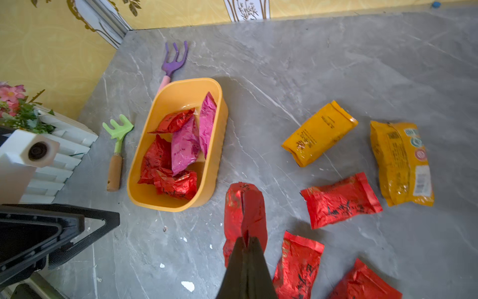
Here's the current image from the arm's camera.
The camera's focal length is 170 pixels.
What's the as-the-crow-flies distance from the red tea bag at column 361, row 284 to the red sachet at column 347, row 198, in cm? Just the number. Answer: 10
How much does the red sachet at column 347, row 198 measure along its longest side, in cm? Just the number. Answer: 9
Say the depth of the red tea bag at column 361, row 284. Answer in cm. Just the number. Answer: 21
